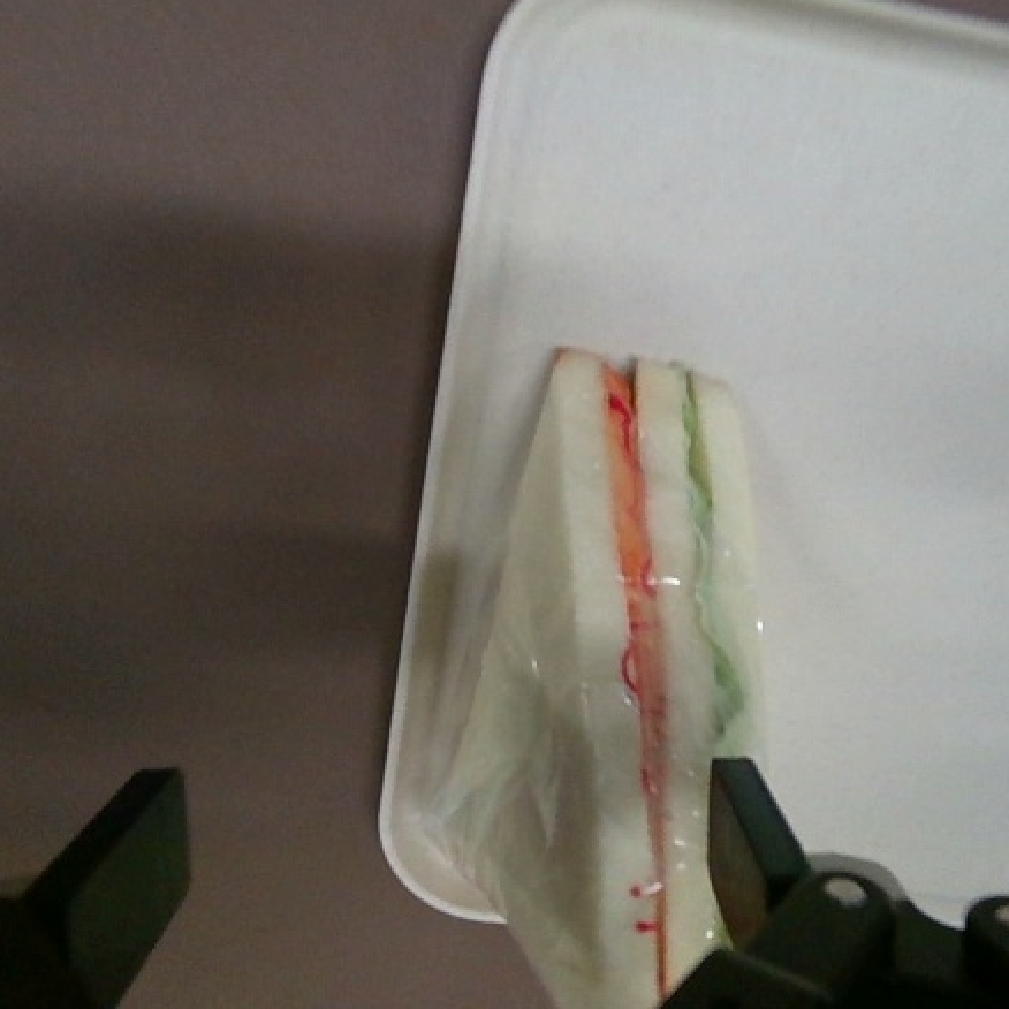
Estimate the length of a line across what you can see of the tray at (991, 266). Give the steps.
Actual size ~ 24.4 cm
Opposite edges: (851, 852), (943, 14)
Size in pixels = sqrt((943 - 851)**2 + (852 - 14)**2) = 843 px
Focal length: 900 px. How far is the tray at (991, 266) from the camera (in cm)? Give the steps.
Depth = focal length * actual size / size in pixels = 900 * 24.4 / 843 = 26.0 cm
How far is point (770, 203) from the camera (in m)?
0.23
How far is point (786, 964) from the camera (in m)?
0.09
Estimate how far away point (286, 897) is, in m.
0.28
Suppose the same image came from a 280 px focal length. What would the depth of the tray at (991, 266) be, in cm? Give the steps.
Depth = focal length * actual size / size in pixels = 280 * 24.4 / 843 = 8.1 cm
